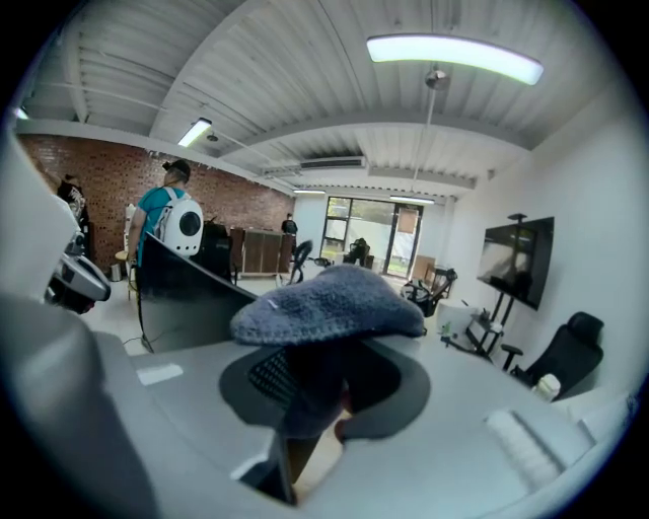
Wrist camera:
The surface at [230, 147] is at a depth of 266.5 cm.
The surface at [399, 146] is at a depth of 212.3 cm.
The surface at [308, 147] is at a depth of 269.6 cm.
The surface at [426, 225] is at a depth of 411.6 cm.
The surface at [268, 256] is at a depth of 298.8 cm.
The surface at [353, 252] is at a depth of 350.9 cm.
